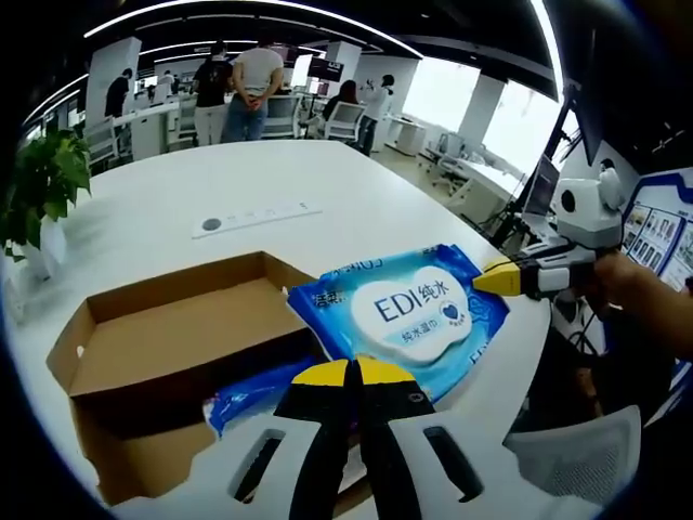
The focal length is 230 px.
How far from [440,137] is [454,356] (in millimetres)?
5196

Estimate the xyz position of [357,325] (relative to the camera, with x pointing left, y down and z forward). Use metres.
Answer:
(-0.002, 0.041, 0.137)

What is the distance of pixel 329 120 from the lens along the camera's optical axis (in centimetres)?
249.5

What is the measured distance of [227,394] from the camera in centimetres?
15.0

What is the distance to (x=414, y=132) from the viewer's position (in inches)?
159.01

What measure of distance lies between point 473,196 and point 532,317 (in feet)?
8.137

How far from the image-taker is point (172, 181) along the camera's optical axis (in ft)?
1.537

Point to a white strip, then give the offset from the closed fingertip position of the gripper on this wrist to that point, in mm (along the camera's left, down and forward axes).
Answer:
(253,217), offset (205, -135, 312)

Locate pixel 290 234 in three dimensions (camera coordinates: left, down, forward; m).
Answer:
(0.123, -0.046, 0.426)

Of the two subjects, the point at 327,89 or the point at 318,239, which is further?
the point at 327,89

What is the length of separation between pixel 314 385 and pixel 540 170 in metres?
0.857

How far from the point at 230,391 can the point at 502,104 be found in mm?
5340

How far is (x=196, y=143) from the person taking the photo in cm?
207.5

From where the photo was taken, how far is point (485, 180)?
1.724 meters

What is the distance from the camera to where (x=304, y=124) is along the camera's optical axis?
3.062 m

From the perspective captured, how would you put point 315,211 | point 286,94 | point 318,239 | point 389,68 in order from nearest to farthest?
1. point 318,239
2. point 315,211
3. point 286,94
4. point 389,68

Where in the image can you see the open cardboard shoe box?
[164,336]

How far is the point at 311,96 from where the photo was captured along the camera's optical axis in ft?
9.909

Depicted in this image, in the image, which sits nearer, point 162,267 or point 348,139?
point 162,267
